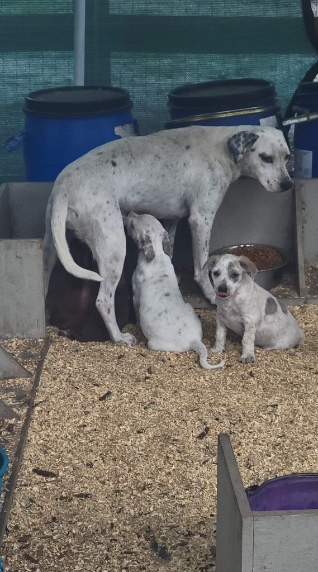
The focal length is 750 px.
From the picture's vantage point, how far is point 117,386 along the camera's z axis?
4031mm

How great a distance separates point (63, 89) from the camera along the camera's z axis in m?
5.86

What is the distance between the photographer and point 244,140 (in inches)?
190

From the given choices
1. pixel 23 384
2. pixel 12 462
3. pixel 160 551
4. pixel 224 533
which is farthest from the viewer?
pixel 23 384

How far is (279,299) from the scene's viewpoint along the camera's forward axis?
203 inches

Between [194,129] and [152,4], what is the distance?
2.05 metres

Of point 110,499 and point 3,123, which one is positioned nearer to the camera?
point 110,499

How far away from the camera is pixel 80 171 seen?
4.59m

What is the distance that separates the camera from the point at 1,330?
4648 millimetres

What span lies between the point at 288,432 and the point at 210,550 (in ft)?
3.09

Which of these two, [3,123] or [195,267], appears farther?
[3,123]

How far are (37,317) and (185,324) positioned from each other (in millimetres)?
972

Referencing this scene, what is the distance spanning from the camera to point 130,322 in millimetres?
4973

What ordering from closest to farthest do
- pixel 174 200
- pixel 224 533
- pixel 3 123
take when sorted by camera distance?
pixel 224 533 → pixel 174 200 → pixel 3 123

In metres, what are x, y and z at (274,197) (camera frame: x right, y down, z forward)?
(0.87, -0.67, 5.60)

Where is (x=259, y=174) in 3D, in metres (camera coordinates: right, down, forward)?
(0.66, -0.74, 4.94)

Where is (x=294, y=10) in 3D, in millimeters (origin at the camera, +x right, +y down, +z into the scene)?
(1225, -2497, 6746)

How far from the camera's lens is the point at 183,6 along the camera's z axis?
260 inches

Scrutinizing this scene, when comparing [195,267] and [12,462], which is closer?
[12,462]

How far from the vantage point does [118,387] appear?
4.02 metres

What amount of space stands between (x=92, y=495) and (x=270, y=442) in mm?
884

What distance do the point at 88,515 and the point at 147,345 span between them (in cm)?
168

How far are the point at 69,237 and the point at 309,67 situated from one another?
133 inches
